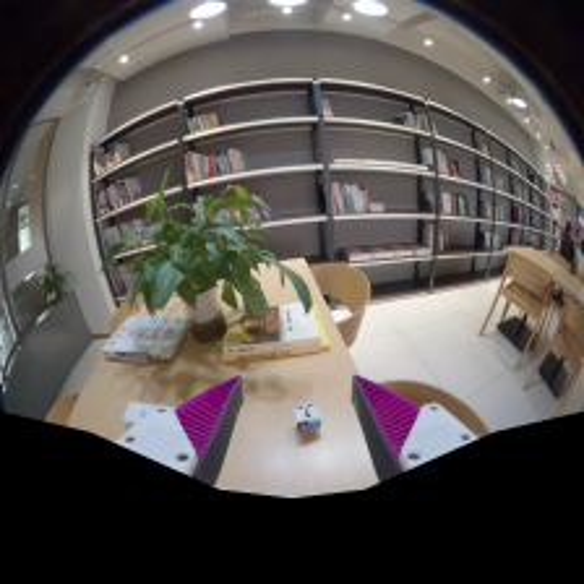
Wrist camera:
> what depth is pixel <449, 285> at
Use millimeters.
Maybe 2066mm.
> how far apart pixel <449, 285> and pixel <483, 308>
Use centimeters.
roughly 51.8cm
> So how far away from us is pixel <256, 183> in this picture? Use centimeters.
Somewhere near 180.8cm.
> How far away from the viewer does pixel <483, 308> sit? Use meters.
I'd say 1.638m.
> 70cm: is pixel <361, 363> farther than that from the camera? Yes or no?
yes
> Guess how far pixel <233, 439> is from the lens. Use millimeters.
It's roughly 291mm from the lens.
